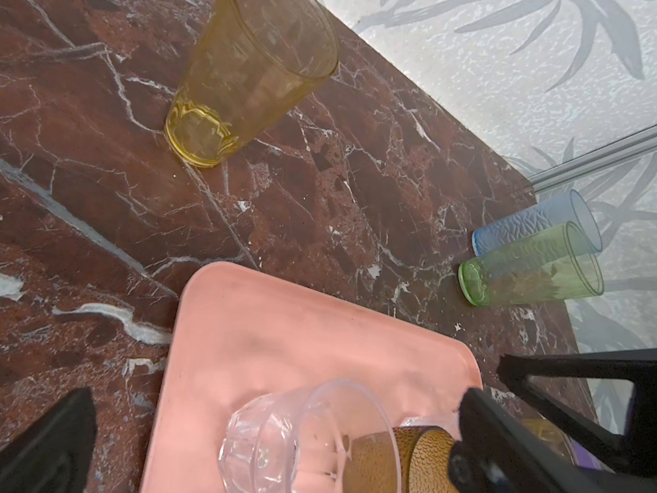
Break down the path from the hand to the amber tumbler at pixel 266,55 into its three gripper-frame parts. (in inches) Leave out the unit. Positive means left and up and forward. [+0.2, +2.6, +6.2]
